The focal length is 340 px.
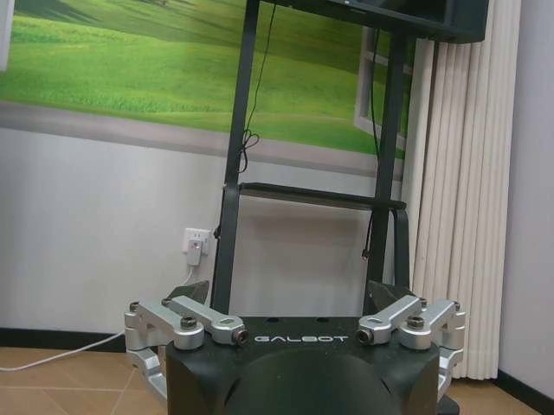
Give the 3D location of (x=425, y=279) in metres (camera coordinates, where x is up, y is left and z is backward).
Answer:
(-0.236, -0.515, -1.132)

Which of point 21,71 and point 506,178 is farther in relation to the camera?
point 506,178

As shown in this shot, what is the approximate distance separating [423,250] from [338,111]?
57.1 cm

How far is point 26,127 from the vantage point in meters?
1.076

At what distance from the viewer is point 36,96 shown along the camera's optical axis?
108.0cm

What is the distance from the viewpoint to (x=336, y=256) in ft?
4.072

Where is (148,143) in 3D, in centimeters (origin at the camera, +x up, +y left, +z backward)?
(22.1, 41.6, -113.6)

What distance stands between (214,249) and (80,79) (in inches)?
27.95

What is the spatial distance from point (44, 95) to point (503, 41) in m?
1.568

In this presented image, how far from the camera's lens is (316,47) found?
1.224m

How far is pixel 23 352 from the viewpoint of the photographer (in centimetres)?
103.8

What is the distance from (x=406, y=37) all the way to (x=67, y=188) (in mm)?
1245

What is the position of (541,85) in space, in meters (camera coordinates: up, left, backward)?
(0.420, -0.907, -1.131)

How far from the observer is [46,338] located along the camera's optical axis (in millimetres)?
1075

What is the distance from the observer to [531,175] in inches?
44.60

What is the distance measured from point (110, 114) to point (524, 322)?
1538mm

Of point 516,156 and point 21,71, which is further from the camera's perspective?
point 516,156

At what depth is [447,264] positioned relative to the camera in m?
1.144

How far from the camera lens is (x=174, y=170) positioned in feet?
3.771

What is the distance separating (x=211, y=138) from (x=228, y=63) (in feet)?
0.890
